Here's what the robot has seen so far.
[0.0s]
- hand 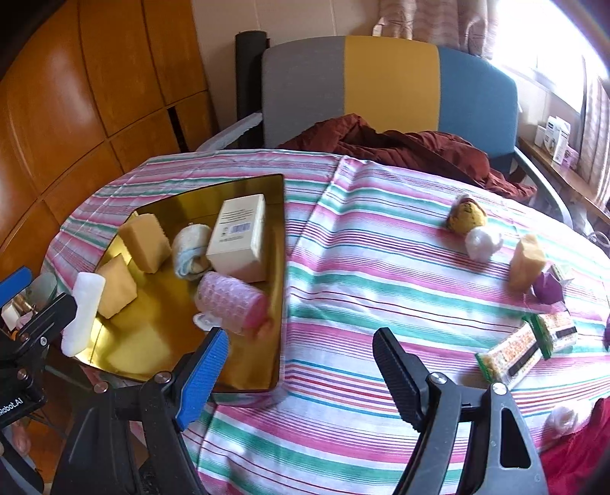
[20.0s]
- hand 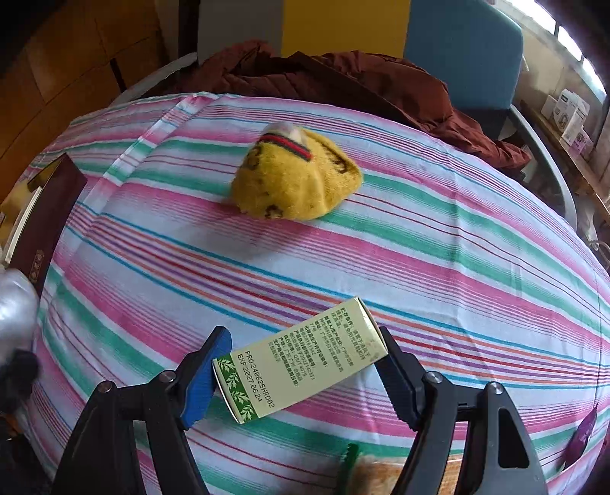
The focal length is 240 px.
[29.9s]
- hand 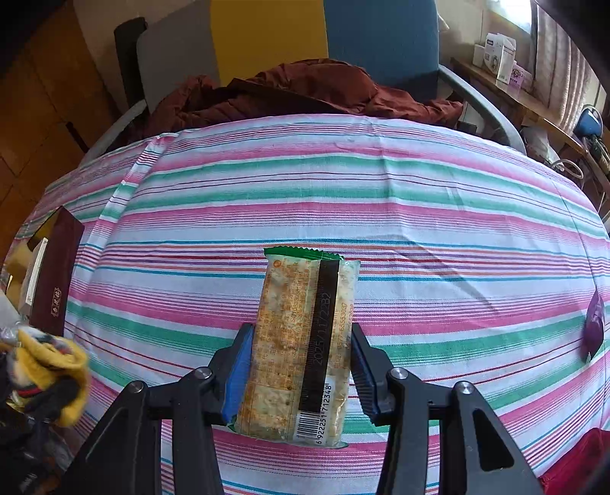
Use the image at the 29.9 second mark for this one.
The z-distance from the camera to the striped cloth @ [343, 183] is 20 centimeters.
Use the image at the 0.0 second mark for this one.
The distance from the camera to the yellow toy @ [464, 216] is 25 centimeters.
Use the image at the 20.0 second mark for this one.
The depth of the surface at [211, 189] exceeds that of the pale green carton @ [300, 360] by 8 centimeters.
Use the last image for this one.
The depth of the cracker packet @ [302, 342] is 11 centimeters.
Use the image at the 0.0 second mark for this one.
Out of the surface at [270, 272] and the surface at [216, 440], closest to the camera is the surface at [216, 440].
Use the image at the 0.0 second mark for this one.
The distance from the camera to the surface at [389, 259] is 26 centimeters.
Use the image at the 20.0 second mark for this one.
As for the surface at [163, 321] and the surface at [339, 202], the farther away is the surface at [339, 202].
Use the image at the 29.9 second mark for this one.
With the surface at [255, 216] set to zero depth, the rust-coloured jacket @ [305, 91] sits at 13 centimeters.
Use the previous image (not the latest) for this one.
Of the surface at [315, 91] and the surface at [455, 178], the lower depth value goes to the surface at [455, 178].
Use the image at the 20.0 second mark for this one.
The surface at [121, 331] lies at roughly 12 centimeters from the camera.
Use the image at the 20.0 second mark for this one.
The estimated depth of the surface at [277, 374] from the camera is 9 centimeters.
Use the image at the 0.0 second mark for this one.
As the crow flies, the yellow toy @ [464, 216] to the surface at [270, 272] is 27 centimeters.
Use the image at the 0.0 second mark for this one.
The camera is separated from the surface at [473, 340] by 18 centimeters.
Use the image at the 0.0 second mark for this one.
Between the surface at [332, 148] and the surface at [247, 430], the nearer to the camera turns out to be the surface at [247, 430].
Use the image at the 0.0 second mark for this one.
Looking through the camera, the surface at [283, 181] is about 30 centimeters away.
